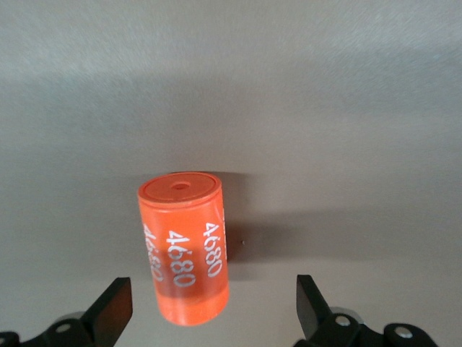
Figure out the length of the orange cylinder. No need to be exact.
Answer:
90 millimetres
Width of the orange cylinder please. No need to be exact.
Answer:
44 millimetres
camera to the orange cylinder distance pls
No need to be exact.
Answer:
146 millimetres
